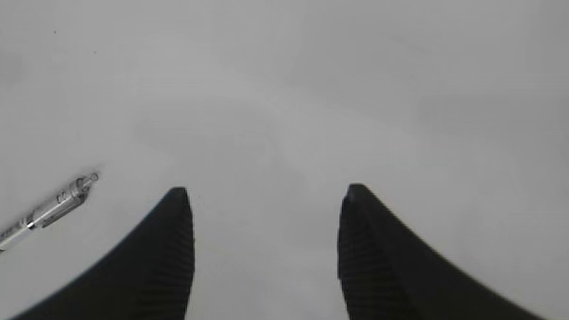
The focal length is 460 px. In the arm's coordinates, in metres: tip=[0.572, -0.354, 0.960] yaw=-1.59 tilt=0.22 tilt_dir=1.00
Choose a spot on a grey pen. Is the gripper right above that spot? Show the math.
Grey pen: at (33, 222)
Going straight down, the gripper lands at: (310, 59)
Gap right in the picture ≈ -0.189 m
Gap up in the picture ≈ -0.119 m
Picture right, in the arm's axes = (cos(yaw), sin(yaw)) = (cos(-1.59), sin(-1.59)) = (-0.019, -1.000)
Picture up, in the arm's axes = (-sin(yaw), cos(yaw)) = (1.000, -0.019)
Move = gap right · picture right + gap up · picture up = -0.189 · (-0.019, -1.000) + (-0.119) · (1.000, -0.019) = (-0.115, 0.191) m
Goal = tip + move = (0.572, -0.354) + (-0.115, 0.191) = (0.457, -0.163) m
Length of the move = √((-0.115)² + 0.191²) = 0.223 m
Lined up (within 0.02 m)? 0.223 ≥ 0.02, so no
